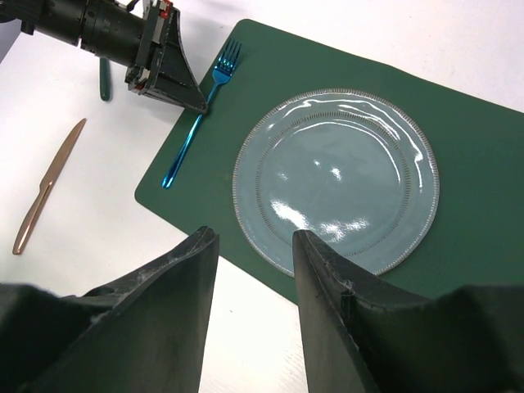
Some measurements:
**Question:** how far till the fingertips are even with the copper knife at (51, 175)
**Answer:** 242 mm.

**Question:** Which would be closer to the fingertips, the plate at (336, 164) or the blue fork at (226, 65)?
**Answer:** The plate.

**Question:** If the gripper moves 200 mm in the direction it points, is it still short of the dark green placemat at (473, 241), or not?
**Answer:** No.

**Question:** How much lateral travel brings the tool tip in line with the copper knife at (51, 175)?
**Answer:** 306 mm left.

**Question:** Is the dark green placemat at (473, 241) on the left or right of the gripper as seen in the photo?
**Answer:** Right.

